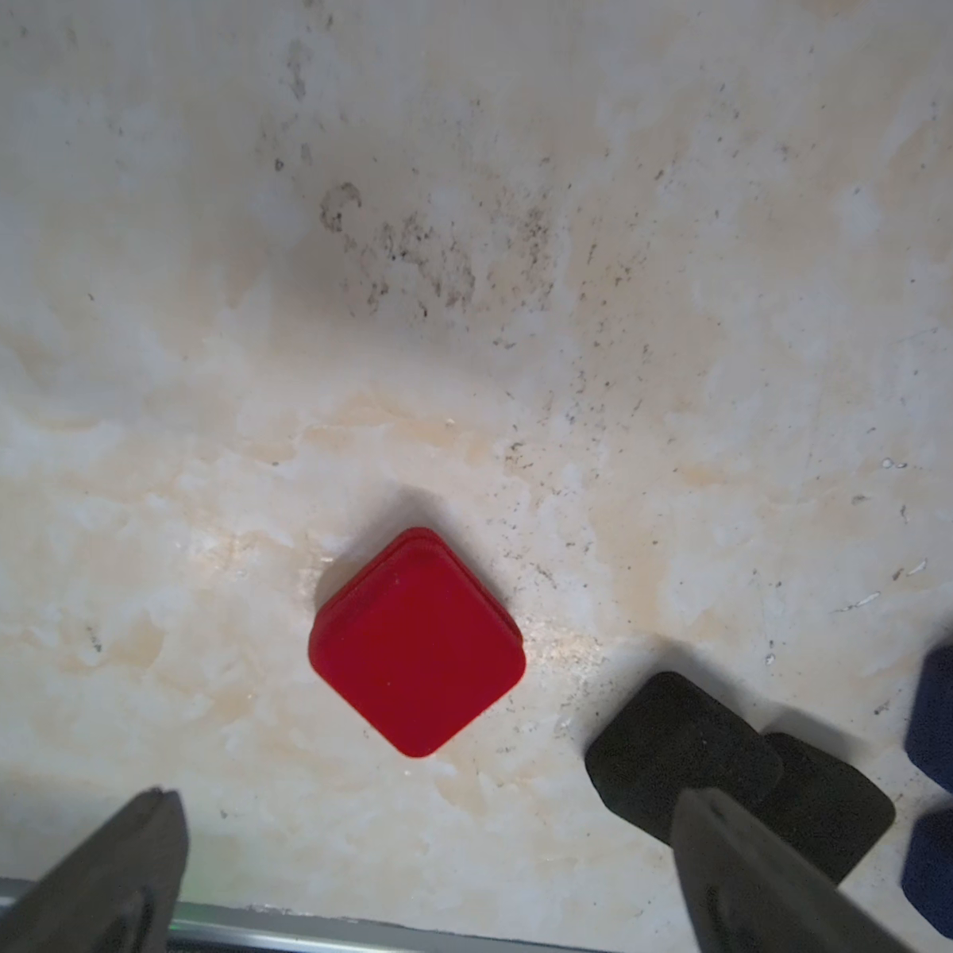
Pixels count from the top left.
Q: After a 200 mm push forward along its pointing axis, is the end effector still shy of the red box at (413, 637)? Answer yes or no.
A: no
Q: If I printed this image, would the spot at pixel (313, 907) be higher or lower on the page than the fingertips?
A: lower
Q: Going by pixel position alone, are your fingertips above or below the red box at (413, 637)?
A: below
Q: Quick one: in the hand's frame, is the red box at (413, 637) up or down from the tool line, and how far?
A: down: 21 mm
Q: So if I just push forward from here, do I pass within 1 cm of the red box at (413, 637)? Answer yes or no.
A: no
